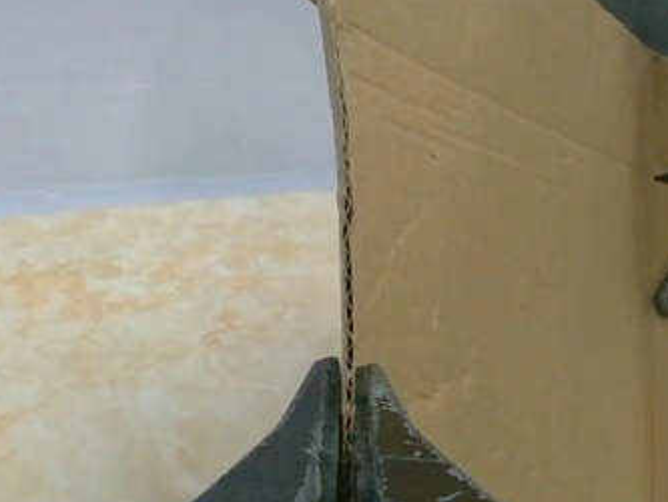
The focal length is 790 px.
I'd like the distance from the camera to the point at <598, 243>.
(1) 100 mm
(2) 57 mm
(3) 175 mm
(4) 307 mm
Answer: 4
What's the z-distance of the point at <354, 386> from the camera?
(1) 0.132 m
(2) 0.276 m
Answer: 1
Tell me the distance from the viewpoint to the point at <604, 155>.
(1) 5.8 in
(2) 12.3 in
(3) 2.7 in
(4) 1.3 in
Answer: 2
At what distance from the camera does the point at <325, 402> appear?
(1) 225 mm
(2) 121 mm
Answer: 2
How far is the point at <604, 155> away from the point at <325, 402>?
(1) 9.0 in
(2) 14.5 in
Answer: 1
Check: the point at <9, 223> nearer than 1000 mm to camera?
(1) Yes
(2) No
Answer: 1
